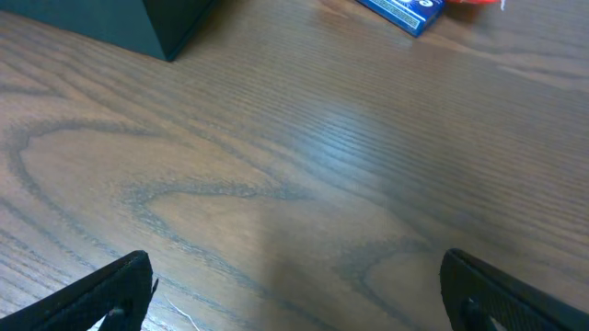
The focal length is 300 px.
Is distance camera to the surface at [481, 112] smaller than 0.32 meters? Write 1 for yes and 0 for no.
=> 1
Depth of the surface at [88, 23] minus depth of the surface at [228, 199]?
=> 0.037 meters.
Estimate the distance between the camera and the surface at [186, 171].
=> 0.196 meters.
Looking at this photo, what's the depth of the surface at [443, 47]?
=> 0.265 meters.
